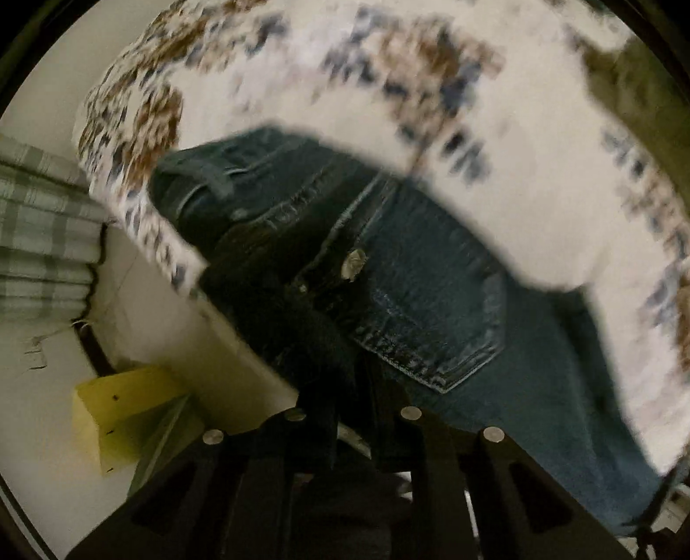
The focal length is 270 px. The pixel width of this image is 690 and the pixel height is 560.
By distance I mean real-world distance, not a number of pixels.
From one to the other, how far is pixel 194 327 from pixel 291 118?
77.5 centimetres

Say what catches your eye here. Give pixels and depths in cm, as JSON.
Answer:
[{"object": "floral-print bed", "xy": [501, 108], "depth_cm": 18.7}]

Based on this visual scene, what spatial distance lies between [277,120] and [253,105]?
0.044 m

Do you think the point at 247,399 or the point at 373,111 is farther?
the point at 247,399

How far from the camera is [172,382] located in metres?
0.766

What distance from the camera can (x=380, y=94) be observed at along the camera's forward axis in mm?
203

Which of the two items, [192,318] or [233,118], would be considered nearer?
[233,118]

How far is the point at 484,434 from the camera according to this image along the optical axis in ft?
0.206

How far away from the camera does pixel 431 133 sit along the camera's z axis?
19.5 centimetres

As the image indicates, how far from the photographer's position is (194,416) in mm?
767

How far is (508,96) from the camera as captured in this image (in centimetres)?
18.6

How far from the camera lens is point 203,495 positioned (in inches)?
1.64

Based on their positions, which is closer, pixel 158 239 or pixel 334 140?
pixel 334 140

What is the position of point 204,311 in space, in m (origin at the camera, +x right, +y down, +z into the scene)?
(-0.144, 0.031, 0.247)

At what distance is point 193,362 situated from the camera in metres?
0.773

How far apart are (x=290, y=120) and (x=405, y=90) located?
0.111 meters

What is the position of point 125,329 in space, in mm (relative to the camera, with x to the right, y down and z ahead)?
(-923, 196, 838)

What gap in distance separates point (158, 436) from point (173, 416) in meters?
0.097
